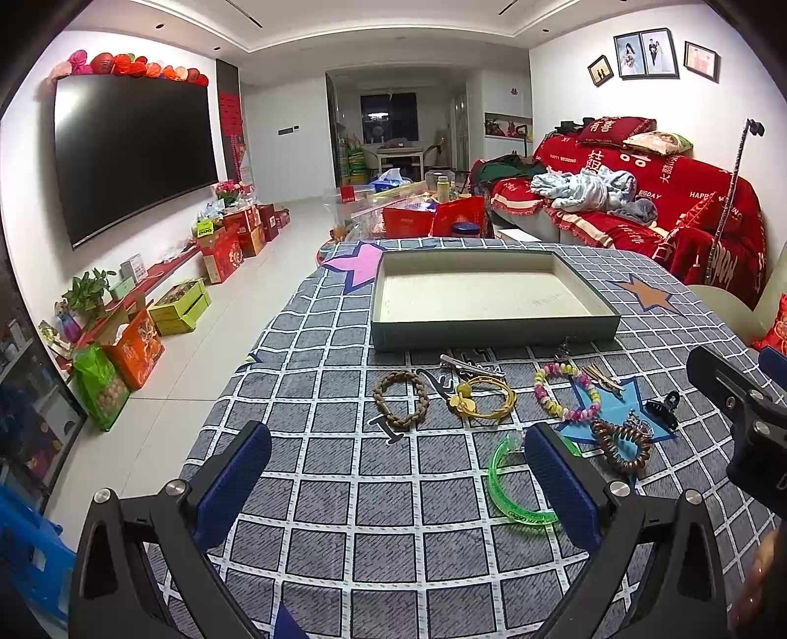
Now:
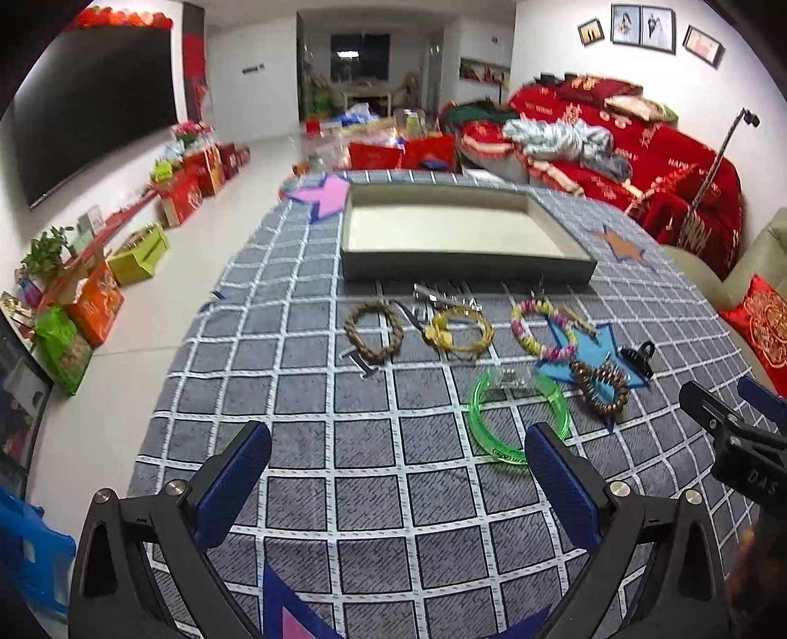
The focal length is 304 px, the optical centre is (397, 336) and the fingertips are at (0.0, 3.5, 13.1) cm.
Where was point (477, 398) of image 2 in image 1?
[497, 462]
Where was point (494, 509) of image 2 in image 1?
[506, 568]
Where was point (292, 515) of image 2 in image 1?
[311, 564]
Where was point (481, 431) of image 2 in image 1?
[498, 495]
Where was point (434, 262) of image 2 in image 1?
[461, 330]
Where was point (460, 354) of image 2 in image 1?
[482, 421]
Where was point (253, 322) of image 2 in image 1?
[287, 387]
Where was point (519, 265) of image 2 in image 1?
[544, 328]
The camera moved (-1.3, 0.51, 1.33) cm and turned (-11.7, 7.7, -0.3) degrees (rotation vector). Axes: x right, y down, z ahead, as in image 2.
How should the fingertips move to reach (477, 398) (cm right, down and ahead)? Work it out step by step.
Same point in image 1: (497, 462)
Lens distortion: too large to triangulate
Depth by eye ≈ 19.3 cm
Right of the camera ≈ 5.3 cm
Down from the camera ≈ 4.1 cm
Offset = (right, down, depth) - fingertips = (5.3, 4.1, 19.3) - (0.0, 3.5, 13.1) = (5.3, 0.6, 6.2) cm
Would the fingertips close on that exact spot? no
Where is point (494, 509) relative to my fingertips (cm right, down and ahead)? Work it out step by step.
Same point in image 1: (506, 568)
Lens distortion: too large to triangulate
Depth by eye ≈ 15.4 cm
Right of the camera ≈ 5.8 cm
Down from the camera ≈ 10.3 cm
Offset = (right, down, depth) - fingertips = (5.8, 10.3, 15.4) - (0.0, 3.5, 13.1) = (5.8, 6.8, 2.3) cm
Would the fingertips close on that exact spot? no
